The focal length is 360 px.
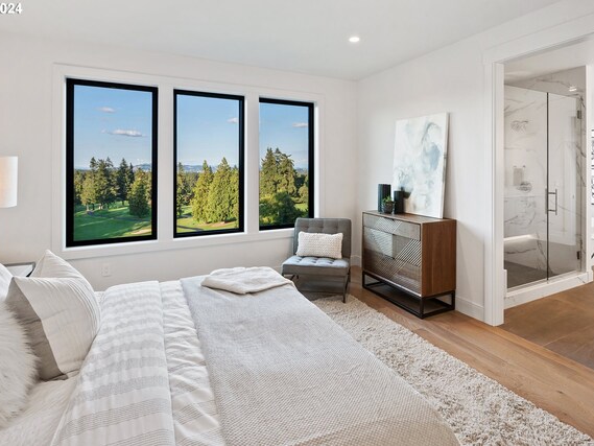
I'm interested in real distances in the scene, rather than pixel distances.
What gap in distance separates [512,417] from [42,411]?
6.92 ft

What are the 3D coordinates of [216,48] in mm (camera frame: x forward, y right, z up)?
(3552, -784, 1709)

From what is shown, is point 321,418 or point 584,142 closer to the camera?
point 321,418

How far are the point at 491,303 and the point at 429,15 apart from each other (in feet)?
7.98

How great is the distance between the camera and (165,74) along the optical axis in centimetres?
373

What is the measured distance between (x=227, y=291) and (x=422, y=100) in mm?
2867

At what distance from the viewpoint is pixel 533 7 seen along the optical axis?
2.56m

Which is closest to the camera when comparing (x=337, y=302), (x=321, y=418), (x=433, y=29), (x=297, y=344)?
(x=321, y=418)

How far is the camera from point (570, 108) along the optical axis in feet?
13.2

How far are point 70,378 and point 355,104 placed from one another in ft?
14.3

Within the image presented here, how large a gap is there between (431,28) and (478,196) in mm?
1501

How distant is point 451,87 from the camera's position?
3.36 metres

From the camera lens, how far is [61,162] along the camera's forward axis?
3395mm

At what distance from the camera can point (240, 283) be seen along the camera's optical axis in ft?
7.38

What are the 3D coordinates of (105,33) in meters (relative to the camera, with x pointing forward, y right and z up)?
(3.20, -1.66, 1.65)

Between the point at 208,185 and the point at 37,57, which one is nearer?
the point at 37,57

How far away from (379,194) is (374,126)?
0.97m

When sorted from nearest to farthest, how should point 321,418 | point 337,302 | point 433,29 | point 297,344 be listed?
point 321,418 → point 297,344 → point 433,29 → point 337,302

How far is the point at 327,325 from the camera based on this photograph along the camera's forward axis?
1.67 metres

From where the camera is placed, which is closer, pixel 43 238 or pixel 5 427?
pixel 5 427

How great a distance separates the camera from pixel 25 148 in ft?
10.7

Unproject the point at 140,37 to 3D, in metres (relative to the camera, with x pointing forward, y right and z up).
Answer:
(3.26, -1.40, 1.66)

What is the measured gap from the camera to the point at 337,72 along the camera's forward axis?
4.32m
